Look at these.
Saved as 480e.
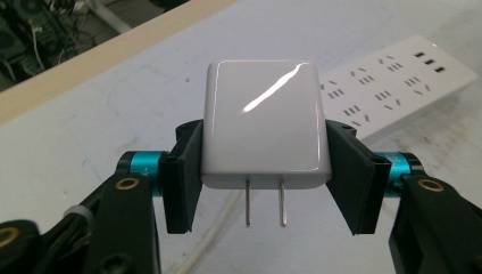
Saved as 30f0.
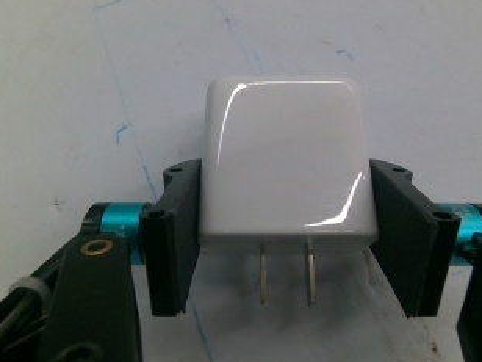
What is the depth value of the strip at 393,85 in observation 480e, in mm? roughly 265 mm
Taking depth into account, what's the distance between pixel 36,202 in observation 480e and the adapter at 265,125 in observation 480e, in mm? roughly 259 mm
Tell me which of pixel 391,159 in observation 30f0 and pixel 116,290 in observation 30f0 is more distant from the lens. pixel 391,159 in observation 30f0
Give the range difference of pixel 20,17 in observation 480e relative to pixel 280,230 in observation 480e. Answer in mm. roughly 943 mm
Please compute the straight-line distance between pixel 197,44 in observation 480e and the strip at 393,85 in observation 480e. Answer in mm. roughly 254 mm
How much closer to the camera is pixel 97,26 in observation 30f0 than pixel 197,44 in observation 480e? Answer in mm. 201 mm
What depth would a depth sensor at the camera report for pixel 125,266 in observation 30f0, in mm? roughly 63 mm
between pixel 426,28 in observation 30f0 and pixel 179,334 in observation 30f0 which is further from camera pixel 426,28 in observation 30f0
